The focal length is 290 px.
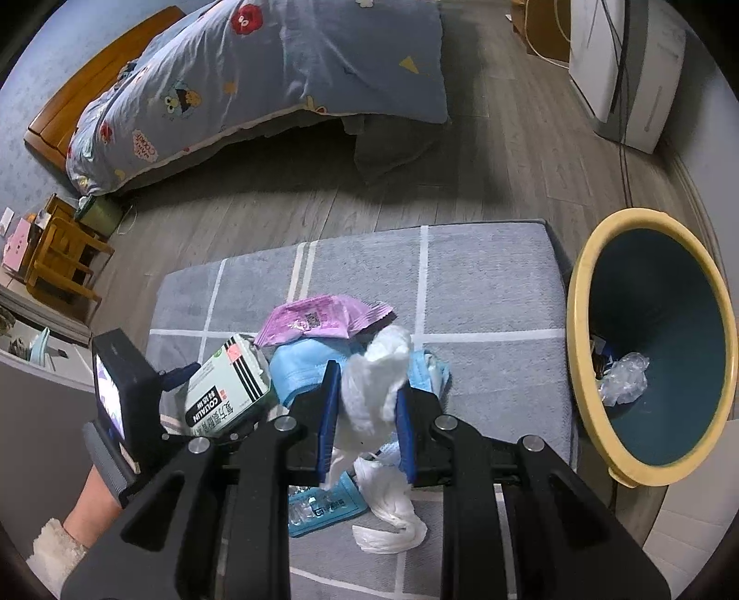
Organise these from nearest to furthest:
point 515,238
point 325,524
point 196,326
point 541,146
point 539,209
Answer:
point 325,524 < point 515,238 < point 196,326 < point 539,209 < point 541,146

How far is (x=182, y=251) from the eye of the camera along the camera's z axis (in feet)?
2.50

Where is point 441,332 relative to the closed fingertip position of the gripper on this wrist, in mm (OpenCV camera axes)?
(62, -11, 102)

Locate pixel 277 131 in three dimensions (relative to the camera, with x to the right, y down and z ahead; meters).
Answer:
(-0.219, -0.427, 0.593)

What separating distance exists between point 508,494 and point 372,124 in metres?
0.62

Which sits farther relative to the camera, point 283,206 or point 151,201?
point 151,201

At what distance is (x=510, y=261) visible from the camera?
232 millimetres

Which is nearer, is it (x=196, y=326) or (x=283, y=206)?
(x=196, y=326)

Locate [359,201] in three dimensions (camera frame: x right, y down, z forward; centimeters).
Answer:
(-1.5, -23.0, 61.6)

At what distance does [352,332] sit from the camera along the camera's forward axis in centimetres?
22.3

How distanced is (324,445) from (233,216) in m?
0.81

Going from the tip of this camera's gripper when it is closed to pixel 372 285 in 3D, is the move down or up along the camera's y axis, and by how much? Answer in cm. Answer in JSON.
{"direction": "up", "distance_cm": 5.2}

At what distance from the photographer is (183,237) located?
30.97 inches

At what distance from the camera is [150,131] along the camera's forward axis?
1.952 ft

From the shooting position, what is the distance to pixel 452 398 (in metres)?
0.21

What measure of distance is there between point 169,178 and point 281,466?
57.97 inches

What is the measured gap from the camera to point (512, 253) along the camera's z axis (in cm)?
23.4

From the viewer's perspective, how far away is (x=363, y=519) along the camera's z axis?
189mm

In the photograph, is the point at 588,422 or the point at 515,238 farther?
the point at 515,238

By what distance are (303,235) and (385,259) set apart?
15.90 inches

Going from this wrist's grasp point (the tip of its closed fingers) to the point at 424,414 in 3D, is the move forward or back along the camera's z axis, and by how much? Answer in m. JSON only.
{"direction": "back", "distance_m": 0.042}

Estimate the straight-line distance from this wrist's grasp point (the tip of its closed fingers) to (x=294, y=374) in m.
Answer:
0.12

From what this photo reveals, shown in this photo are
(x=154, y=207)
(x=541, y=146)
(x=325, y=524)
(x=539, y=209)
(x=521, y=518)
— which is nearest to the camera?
(x=521, y=518)

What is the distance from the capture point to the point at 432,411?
3.52 inches

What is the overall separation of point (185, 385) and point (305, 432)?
0.927 ft

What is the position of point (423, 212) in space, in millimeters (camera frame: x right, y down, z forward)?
(120, -185, 558)

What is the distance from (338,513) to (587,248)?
30.4cm
